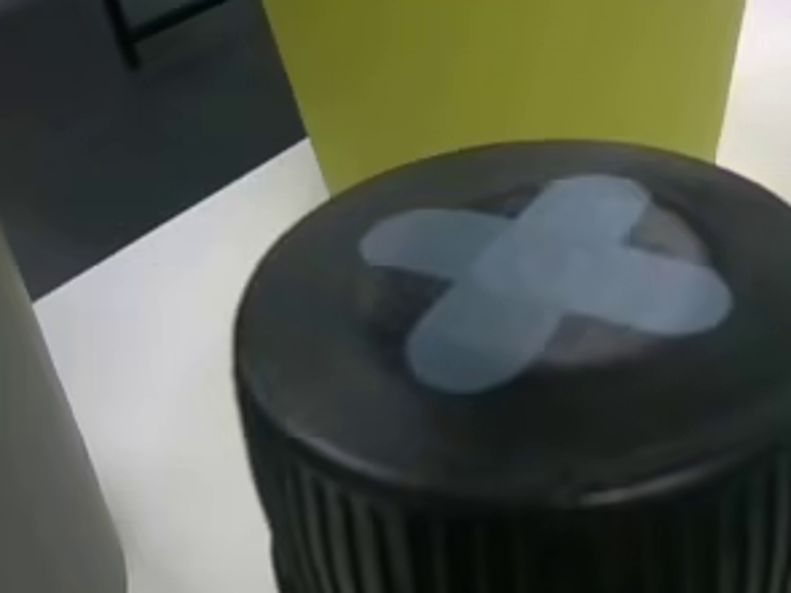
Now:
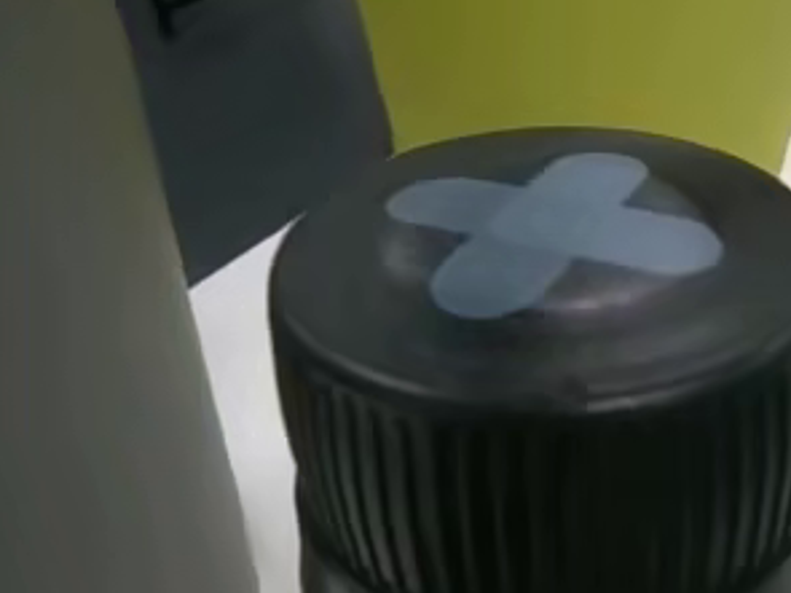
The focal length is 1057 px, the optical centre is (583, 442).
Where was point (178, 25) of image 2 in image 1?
[143, 55]
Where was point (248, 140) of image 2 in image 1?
[210, 168]
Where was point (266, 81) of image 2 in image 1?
[230, 110]
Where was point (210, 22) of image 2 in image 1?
[174, 53]
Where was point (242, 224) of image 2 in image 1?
hidden
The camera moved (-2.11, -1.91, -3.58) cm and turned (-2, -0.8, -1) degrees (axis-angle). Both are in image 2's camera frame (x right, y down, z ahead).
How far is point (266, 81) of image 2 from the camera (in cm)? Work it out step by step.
Match in image 1: (230, 110)
Lens distortion: small
Without the rotation = (230, 110) rotated by (2, 0.8, 1) degrees = (248, 65)
Disparity in x = 248 - 266 = -18 px
Pixels from centre = 248 - 583 = -335 px
Depth = (focal length · move right - pixels from centre · move ahead) / disparity = (1057 · (-2.11) - (-335) · (-3.58)) / (-18) = (-2230.27 - 1199.3) / (-18) = -3429.57 / (-18) = 190.5 cm
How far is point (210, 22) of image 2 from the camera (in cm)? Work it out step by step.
Match in image 1: (174, 53)
Lens distortion: small
Without the rotation = (174, 53) rotated by (2, 0.8, 1) degrees = (193, 6)
Disparity in x = 193 - 210 = -17 px
Pixels from centre = 193 - 583 = -390 px
Depth = (focal length · move right - pixels from centre · move ahead) / disparity = (1057 · (-2.11) - (-390) · (-3.58)) / (-17) = (-2230.27 - 1396.2) / (-17) = -3626.47 / (-17) = 213.3 cm
